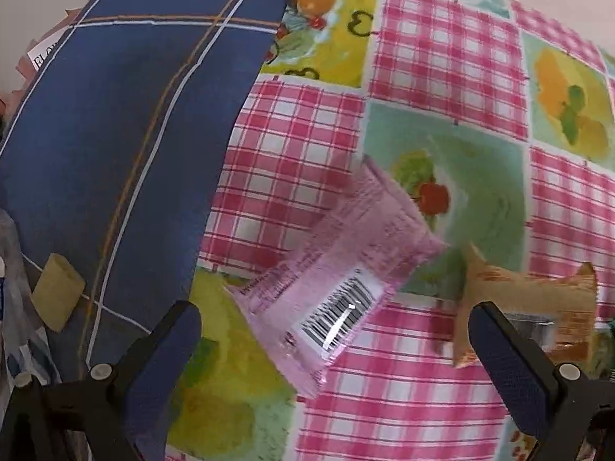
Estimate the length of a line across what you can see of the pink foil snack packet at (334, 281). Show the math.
Physical span ≈ 10.1 cm
Edges: (264, 349), (415, 205)
Span in pixels = √((415 - 264)² + (349 - 205)²) = 209 px
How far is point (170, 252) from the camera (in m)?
0.166
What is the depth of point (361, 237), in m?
0.139
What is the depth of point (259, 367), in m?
0.152
